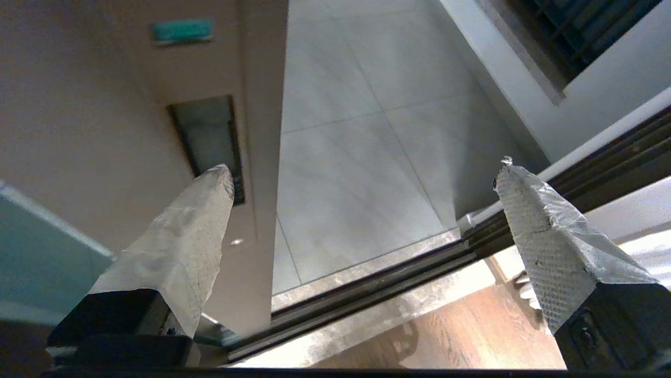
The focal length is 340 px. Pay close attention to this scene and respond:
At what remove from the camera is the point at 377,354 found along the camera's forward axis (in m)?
1.133

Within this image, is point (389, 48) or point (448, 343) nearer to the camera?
point (448, 343)

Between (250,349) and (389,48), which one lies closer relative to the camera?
(250,349)

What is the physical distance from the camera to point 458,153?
1.543m

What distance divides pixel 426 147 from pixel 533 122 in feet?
1.706

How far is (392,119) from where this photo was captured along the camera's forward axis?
1555mm

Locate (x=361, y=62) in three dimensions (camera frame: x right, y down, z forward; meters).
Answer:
(0.125, -0.639, 1.661)

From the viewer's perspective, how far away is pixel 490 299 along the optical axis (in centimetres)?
124.3

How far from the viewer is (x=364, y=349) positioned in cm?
113.5

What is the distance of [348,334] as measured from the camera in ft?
3.772

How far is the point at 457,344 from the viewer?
116.0cm

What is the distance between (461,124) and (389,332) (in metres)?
1.004

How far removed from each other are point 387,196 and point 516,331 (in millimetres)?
676

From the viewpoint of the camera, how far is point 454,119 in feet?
5.291

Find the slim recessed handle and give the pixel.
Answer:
(206, 142)

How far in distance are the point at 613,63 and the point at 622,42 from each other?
72 mm

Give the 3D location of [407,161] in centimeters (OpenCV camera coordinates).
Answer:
(31.0, -14.1, 148.1)

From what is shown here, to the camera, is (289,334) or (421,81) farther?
(421,81)

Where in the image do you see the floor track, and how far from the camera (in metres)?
(366, 284), 1.233 metres
